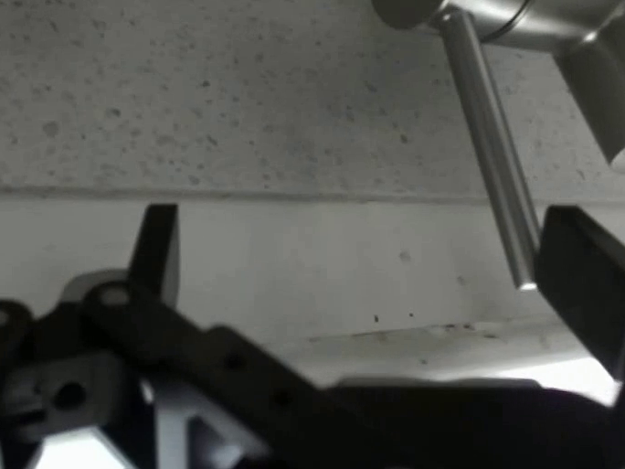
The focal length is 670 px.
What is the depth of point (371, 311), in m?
0.21
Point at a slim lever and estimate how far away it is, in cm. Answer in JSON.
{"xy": [488, 147], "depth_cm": 18.1}
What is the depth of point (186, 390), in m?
0.09
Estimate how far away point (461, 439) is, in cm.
8.5
